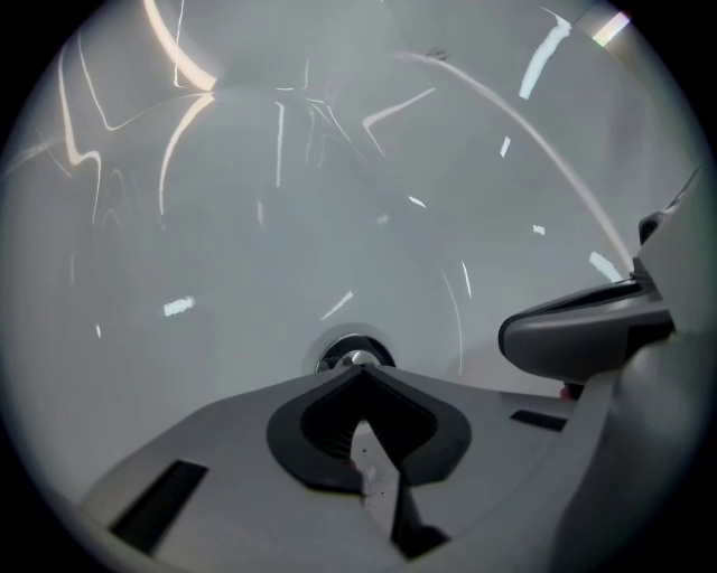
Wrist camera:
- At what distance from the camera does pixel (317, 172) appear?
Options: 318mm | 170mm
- 170mm
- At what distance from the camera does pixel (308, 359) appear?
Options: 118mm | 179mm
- 118mm
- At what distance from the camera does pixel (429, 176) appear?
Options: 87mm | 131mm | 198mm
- 198mm
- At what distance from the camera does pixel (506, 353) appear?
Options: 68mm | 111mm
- 68mm
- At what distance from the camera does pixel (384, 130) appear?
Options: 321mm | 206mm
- 206mm
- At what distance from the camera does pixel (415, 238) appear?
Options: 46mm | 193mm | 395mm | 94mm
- 193mm
